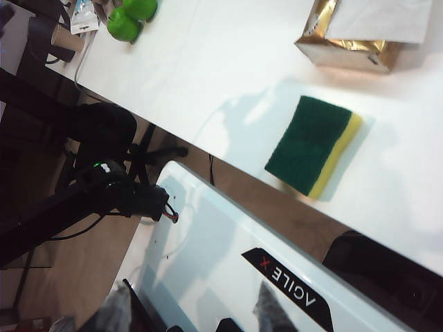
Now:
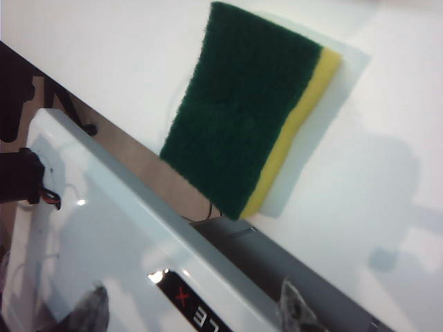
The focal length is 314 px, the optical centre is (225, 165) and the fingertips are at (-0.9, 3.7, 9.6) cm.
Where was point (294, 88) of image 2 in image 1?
[339, 129]
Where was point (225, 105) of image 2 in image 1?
[304, 140]
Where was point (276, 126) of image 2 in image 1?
[330, 147]
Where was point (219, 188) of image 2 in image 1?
[298, 180]
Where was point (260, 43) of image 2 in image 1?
[323, 111]
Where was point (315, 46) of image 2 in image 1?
[349, 111]
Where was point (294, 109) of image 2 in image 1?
[339, 139]
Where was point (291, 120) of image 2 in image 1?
[338, 145]
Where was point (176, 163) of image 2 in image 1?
[273, 171]
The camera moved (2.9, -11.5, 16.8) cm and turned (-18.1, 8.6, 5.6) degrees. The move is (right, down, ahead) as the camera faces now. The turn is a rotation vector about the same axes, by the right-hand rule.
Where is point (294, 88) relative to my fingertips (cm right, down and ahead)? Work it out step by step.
Match in image 1: (339, 129)
Lens distortion: small
With the camera's turn undone = (339, 129) rotated by (18.1, -8.6, -5.6) degrees = (287, 15)
Parallax in y = 15 − 88 = -73 px
Pixels from centre = 15 − 165 = -150 px
Depth = (focal length × move down − pixels from centre × move ahead) / parallax = (314 × (-11.5) − (-150) × 16.8) / (-73) = (-3611 − (-2520)) / (-73) = -1091 / (-73) = 14.9 cm
Right of the camera = (x − centre x) × depth / focal length = (294 − 225) × 14.9 / 314 = 3.3 cm
Down from the camera = (y − centre y) × depth / focal length = (88 − 165) × 14.9 / 314 = -3.7 cm
Offset = (right, down, depth) − fingertips = (3.3, -3.7, 14.9) − (-0.9, 3.7, 9.6) = (4.2, -7.4, 5.3) cm
Is that point where the fingertips would close? no
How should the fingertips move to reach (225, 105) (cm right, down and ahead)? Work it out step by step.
Match in image 1: (304, 140)
Lens distortion: small
With the camera's turn undone = (304, 140) rotated by (18.1, -8.6, -5.6) degrees = (251, 30)
Parallax in y = 30 − 105 = -75 px
Pixels from centre = 30 − 165 = -135 px
Depth = (focal length × move down − pixels from centre × move ahead) / parallax = (314 × (-11.5) − (-135) × 16.8) / (-75) = (-3611 − (-2268)) / (-75) = -1343 / (-75) = 17.9 cm
Right of the camera = (x − centre x) × depth / focal length = (225 − 225) × 17.9 / 314 = 0.0 cm
Down from the camera = (y − centre y) × depth / focal length = (105 − 165) × 17.9 / 314 = -3.4 cm
Offset = (right, down, depth) − fingertips = (0.0, -3.4, 17.9) − (-0.9, 3.7, 9.6) = (0.9, -7.1, 8.3) cm
Is that point where the fingertips would close? no
